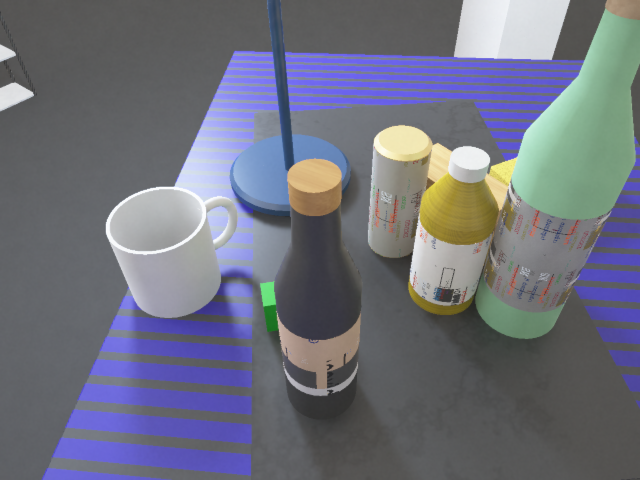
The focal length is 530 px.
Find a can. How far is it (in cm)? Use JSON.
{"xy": [397, 189], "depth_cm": 49.1}
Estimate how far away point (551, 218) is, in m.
0.387
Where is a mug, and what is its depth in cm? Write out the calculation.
Position in the image: (176, 267)
Edge pixels: (153, 315), (179, 188)
Size in the image = sqrt((179 - 153)^2 + (315 - 188)^2) = 130 px
Actual size: about 12.4 cm
Distance = focal length * actual size / size in the image = 530 * 12.4 / 130 = 50.6 cm
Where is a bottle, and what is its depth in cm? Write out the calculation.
Position in the image: (318, 296)
Edge pixels: (274, 289), (361, 289)
Size in the image = 361 - 274 = 87 px
Actual size: about 5.7 cm
Distance = focal length * actual size / size in the image = 530 * 5.7 / 87 = 34.7 cm
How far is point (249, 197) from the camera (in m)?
0.610
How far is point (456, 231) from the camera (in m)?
0.431
